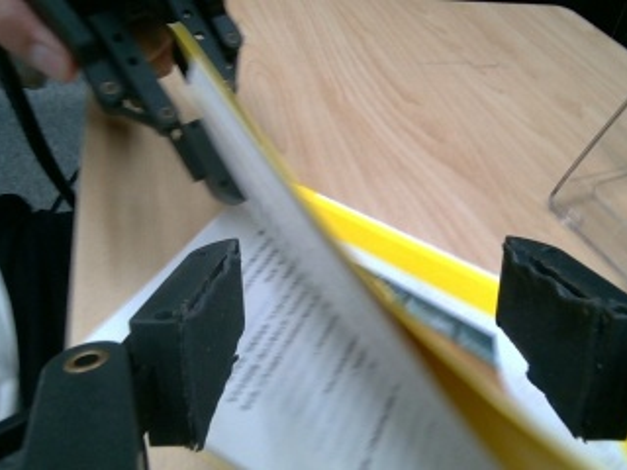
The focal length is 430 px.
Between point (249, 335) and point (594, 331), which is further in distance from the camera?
point (249, 335)

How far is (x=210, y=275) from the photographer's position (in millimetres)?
82

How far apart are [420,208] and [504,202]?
0.065 meters

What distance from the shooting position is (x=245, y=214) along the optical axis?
254 millimetres

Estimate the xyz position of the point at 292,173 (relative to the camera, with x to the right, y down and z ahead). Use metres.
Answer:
(-0.013, -0.041, 0.285)

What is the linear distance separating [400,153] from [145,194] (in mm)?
176

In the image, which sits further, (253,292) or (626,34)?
(626,34)

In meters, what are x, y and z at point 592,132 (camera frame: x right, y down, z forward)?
(0.252, -0.093, 0.369)

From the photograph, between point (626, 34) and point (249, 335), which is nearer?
point (249, 335)

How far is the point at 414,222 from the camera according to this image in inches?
10.57

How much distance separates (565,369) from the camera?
74 millimetres

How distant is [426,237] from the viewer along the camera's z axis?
0.261 m

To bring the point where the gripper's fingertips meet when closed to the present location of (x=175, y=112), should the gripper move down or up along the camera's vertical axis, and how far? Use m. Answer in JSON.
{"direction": "up", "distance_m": 0.059}

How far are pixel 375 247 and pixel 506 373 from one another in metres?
0.096

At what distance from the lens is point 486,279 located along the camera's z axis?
9.65 inches

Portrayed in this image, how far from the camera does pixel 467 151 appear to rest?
0.324 meters

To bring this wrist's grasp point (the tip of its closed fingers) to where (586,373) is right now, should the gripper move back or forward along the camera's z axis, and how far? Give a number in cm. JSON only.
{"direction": "back", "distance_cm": 4.4}

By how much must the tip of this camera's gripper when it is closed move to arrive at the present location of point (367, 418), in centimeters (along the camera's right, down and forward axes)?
(0.9, 7.5, 7.6)

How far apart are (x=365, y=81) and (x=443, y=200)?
15.0cm

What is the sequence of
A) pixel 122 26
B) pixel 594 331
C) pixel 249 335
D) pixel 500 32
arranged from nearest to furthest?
pixel 594 331, pixel 122 26, pixel 249 335, pixel 500 32

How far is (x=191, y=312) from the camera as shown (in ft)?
0.234

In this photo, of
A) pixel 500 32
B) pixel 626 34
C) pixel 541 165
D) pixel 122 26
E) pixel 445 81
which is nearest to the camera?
pixel 122 26

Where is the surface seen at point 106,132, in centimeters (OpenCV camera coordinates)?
(-13.6, -6.8, 28.7)

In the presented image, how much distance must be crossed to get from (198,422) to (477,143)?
1.041ft

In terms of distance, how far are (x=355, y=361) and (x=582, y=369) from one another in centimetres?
14.2

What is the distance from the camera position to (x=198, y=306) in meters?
0.074

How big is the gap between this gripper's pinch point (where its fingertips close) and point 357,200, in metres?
0.166
